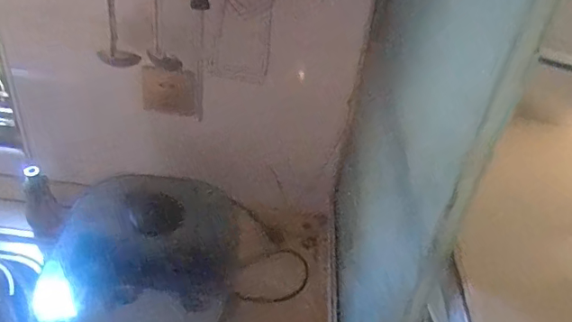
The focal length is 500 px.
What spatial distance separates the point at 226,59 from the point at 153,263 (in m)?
0.54

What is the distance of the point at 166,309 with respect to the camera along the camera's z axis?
1.14 meters

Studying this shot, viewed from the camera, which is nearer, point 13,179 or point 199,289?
point 13,179

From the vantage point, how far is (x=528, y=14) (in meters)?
0.22

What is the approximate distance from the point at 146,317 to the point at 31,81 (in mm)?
717

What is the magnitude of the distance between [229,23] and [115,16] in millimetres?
162

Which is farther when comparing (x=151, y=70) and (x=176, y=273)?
(x=176, y=273)

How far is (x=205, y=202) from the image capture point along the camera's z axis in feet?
3.38

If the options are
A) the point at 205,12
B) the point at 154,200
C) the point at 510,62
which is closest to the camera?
the point at 510,62

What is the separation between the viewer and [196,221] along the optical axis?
1058 mm

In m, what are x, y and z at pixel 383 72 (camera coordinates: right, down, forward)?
(0.116, -0.106, 0.613)

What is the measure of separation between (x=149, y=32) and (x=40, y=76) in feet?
2.50

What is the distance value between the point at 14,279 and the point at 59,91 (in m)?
0.66

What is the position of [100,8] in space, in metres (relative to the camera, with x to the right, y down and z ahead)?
(-0.384, -0.314, 0.999)

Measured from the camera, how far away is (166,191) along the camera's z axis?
100.9cm

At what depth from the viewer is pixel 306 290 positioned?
0.90 meters

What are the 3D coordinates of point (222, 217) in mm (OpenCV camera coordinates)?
(-133, 118, 1053)

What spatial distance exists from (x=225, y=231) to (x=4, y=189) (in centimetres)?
48.0

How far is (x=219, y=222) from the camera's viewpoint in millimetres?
1057

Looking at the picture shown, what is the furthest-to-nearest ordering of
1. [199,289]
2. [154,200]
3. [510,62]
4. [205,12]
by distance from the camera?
1. [199,289]
2. [154,200]
3. [205,12]
4. [510,62]

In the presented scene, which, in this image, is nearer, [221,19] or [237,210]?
[221,19]

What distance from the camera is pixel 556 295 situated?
19.38 inches

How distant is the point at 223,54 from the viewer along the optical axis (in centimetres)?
76.3
